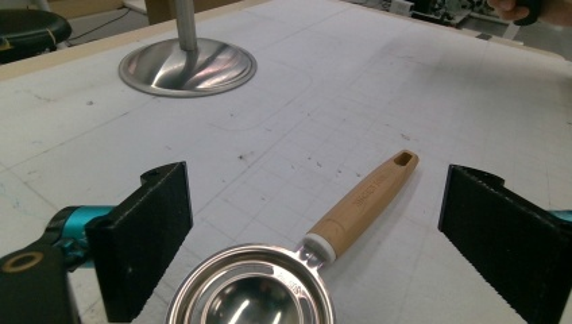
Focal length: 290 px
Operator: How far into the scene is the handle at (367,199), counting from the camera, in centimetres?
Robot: roughly 17.5cm
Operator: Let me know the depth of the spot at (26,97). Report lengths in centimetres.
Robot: roughly 25.7cm
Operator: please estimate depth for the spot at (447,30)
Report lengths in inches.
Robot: roughly 21.8in
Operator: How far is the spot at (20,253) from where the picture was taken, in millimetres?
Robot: roughly 61mm
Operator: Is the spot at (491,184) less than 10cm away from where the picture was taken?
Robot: yes
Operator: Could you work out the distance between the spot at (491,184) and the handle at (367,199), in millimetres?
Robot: roughly 98mm
